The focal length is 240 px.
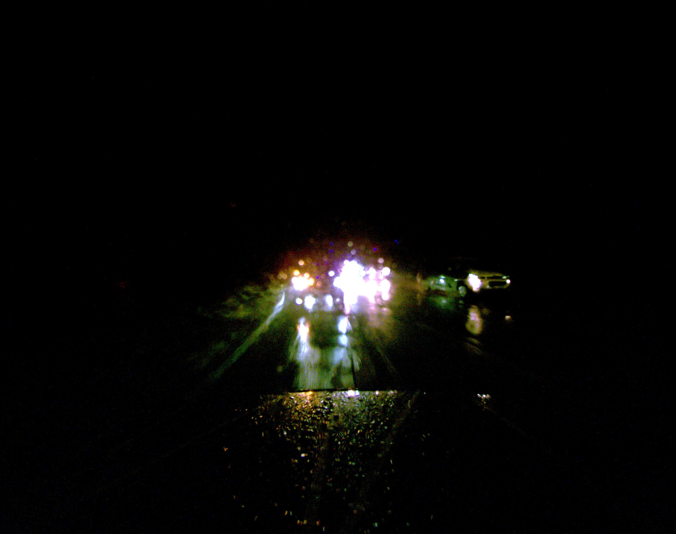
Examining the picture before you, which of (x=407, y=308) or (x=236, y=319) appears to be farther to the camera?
(x=407, y=308)

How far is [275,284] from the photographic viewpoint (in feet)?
56.8

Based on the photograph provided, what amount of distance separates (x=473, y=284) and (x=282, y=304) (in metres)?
7.92

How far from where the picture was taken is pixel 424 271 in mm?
12760

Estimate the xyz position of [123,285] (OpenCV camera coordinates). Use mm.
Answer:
(-44691, 3248, 49207)

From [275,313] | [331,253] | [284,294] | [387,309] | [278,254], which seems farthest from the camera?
[278,254]

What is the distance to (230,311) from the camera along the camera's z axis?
740 cm

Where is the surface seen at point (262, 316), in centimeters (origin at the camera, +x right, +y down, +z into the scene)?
(-213, 130, 657)

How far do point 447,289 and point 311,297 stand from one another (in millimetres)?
6426

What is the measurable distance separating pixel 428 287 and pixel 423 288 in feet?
2.20

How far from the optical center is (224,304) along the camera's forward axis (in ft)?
28.8

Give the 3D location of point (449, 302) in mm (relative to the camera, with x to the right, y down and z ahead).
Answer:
(4602, 1357, 9942)

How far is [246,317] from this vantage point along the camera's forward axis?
261 inches

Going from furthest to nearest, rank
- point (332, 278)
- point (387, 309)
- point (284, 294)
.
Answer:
point (284, 294) → point (332, 278) → point (387, 309)

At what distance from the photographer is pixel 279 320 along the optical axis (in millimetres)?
7163

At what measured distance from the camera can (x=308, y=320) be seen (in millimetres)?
7702

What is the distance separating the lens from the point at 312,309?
8.34 m

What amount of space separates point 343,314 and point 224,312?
3.66 metres

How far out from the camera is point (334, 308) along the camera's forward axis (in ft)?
27.7

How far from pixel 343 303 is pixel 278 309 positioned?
2.40 m

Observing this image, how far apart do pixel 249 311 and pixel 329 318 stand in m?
2.52

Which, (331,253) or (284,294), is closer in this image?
(331,253)

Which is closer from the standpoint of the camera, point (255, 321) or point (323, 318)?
point (255, 321)
